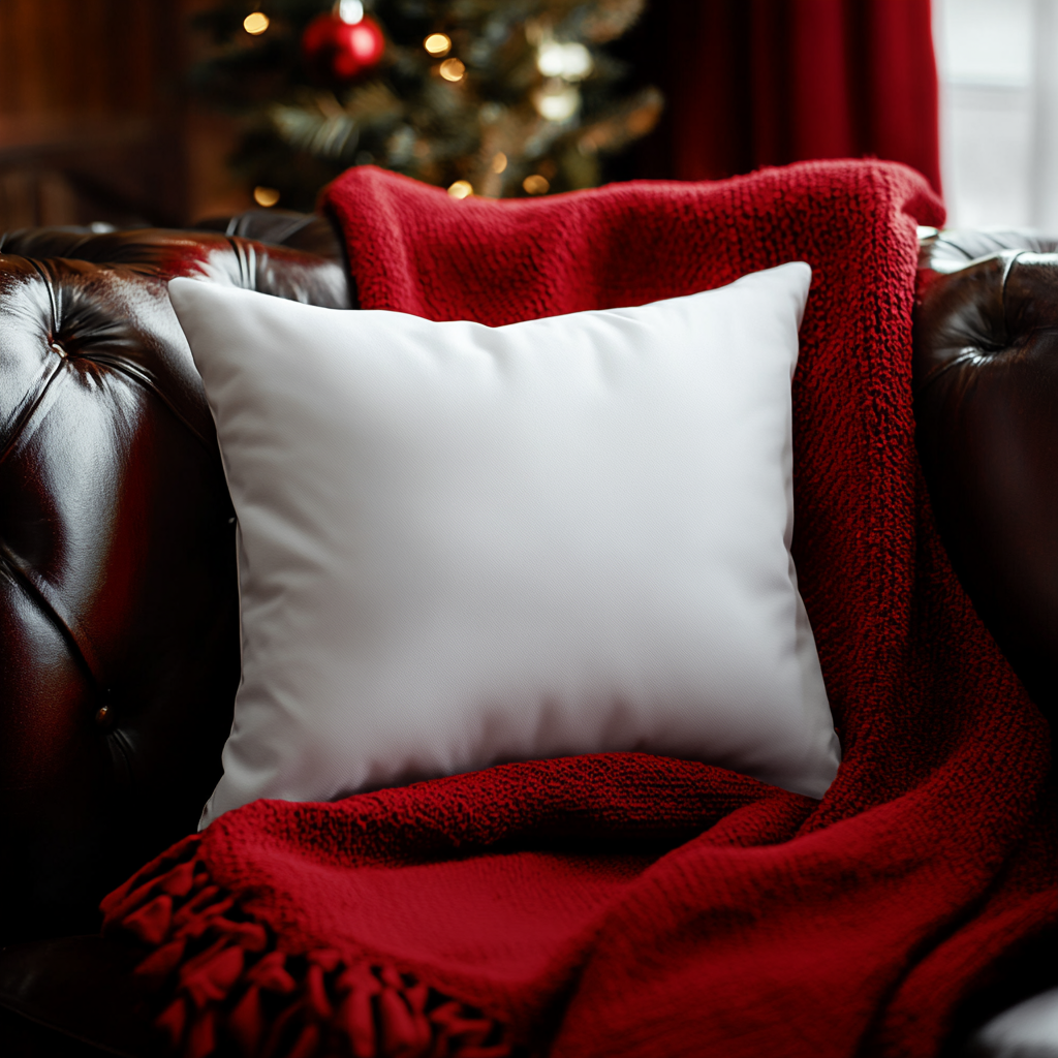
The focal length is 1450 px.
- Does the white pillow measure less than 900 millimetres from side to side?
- Yes
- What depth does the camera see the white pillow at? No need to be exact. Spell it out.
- One thousand thirty-six millimetres
